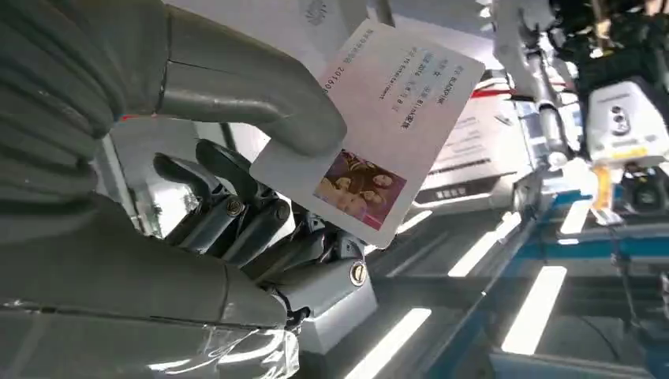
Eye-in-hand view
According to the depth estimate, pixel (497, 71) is 6.69 metres from the camera.
